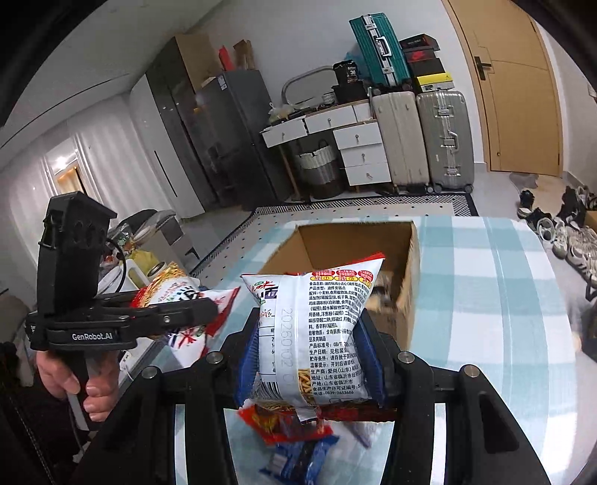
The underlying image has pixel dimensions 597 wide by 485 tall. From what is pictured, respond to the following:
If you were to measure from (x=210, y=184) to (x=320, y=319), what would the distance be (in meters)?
2.781

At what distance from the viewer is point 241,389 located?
0.067 meters

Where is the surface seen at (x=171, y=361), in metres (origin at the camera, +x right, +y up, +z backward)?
(-0.264, -0.199, -0.348)

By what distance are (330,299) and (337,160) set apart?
1.984 meters

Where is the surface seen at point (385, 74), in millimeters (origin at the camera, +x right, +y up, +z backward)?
(534, 1286, -1159)

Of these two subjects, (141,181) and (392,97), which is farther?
(141,181)

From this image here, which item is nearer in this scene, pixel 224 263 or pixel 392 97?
pixel 392 97

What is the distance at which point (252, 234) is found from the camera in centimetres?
192.3

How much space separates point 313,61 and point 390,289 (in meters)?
2.152

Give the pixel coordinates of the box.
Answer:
[410, 260]

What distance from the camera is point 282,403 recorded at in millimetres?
94

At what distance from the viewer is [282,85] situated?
175.3 cm

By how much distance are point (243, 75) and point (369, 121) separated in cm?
125.1

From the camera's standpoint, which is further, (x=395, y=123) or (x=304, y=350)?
(x=395, y=123)

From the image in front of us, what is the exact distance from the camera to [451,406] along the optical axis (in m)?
0.059

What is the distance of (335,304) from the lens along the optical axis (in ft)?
0.334

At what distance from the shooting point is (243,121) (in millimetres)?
1681

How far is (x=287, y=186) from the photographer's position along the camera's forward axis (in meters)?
2.173
